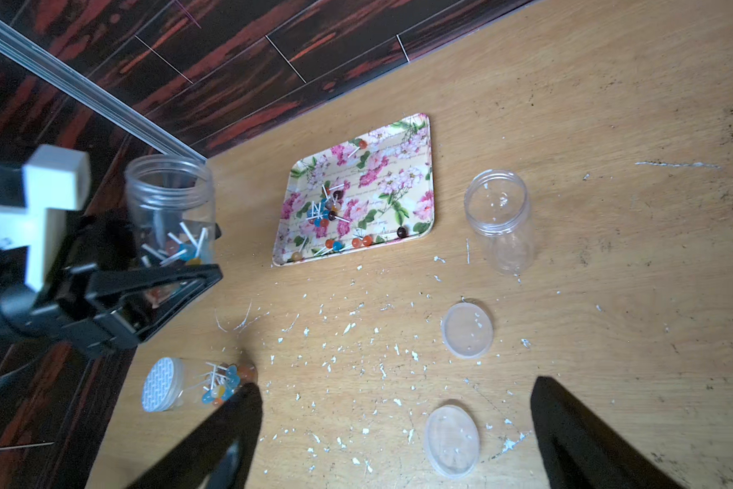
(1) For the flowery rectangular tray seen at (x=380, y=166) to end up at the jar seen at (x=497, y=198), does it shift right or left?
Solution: right
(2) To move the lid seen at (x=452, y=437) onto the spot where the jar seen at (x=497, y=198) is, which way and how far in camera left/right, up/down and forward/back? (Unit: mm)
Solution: right 29 mm, up 218 mm, back 42 mm
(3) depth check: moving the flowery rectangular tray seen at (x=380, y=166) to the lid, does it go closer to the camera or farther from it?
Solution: closer
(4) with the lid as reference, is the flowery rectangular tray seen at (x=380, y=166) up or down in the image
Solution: up
